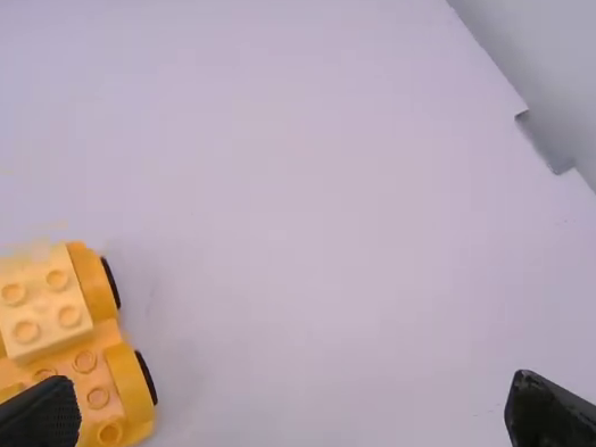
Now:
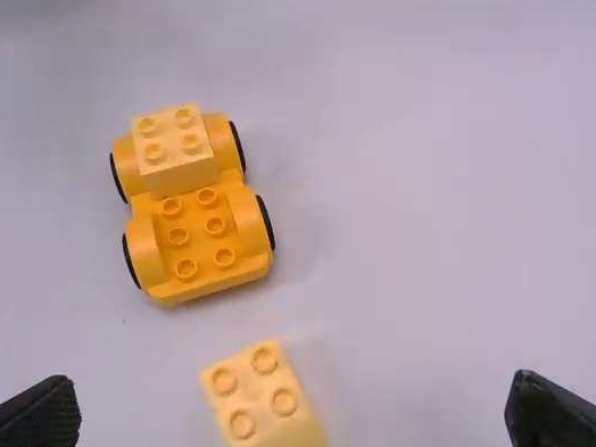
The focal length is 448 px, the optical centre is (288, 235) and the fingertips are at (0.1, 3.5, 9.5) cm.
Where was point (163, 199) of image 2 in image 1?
[31, 365]
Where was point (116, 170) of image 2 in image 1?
out of view
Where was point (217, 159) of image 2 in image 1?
[94, 317]
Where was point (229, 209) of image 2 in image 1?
[109, 374]
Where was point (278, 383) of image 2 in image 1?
out of view
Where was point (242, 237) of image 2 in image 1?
[126, 406]
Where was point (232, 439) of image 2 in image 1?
out of view
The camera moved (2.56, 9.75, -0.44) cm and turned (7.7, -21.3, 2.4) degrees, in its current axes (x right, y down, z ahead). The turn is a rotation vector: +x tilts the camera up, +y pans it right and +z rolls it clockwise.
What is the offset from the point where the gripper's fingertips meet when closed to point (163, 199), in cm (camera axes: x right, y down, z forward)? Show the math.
Match in image 1: (31, 365)
Lens distortion: small
Without the rotation = (31, 365) rotated by (-7.7, 21.3, -2.4) degrees = (220, 419)
Disparity in y = 419 - 199 = 220 px
Pixels from centre = 419 - 235 = 184 px
Depth = (focal length * move down - pixels from centre * move ahead) / disparity = (448 * 9.75 - 184 * (-0.44)) / 220 = (4368 - (-80.96)) / 220 = 4448.96 / 220 = 20.2 cm
Right of the camera = (x - centre x) * depth / focal length = (163 - 288) * 20.2 / 448 = -5.6 cm
Down from the camera = (y - centre y) * depth / focal length = (199 - 235) * 20.2 / 448 = -1.6 cm
From the fingertips = (right, down, depth) - fingertips = (-5.6, -1.6, 20.2) - (0.1, 3.5, 9.5) = (-5.7, -5.1, 10.7) cm
Is that point where the fingertips would close? no
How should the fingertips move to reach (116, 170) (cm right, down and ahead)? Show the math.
Match in image 1: out of view, so can't triangulate
Depth: about 20.1 cm
Right of the camera = (x - centre x) * depth / focal length = (116 - 288) * 20.1 / 448 = -7.7 cm
Down from the camera = (y - centre y) * depth / focal length = (170 - 235) * 20.1 / 448 = -2.9 cm
From the fingertips = (right, down, depth) - fingertips = (-7.7, -2.9, 20.1) - (0.1, 3.5, 9.5) = (-7.8, -6.4, 10.6) cm
Is that point where the fingertips would close? no
